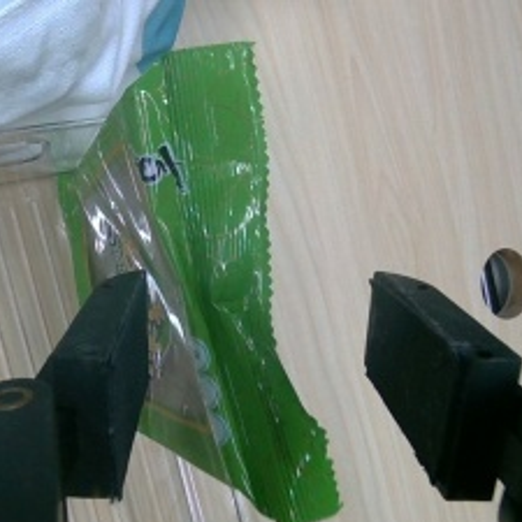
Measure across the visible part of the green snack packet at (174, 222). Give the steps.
Actual size ≈ 10.4 cm
Edges: (146, 74), (225, 482)
Apparent size = √((225 - 146)² + (482 - 74)²) = 416 px
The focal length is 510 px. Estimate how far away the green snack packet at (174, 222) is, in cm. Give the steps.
Distance = focal length × actual size / apparent size = 510 × 10.4 / 416 = 12.8 cm
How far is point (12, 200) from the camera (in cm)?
23.7
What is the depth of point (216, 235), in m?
0.122
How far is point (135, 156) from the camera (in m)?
0.122
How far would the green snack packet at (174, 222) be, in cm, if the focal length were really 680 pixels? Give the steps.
Distance = focal length × actual size / apparent size = 680 × 10.4 / 416 = 17.0 cm
